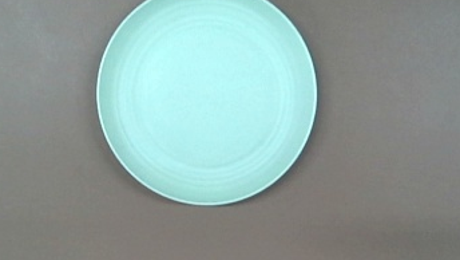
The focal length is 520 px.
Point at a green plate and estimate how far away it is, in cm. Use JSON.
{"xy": [209, 89], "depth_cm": 55.0}
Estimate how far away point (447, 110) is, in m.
0.55
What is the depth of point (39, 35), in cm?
55.1
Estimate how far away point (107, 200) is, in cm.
57.1
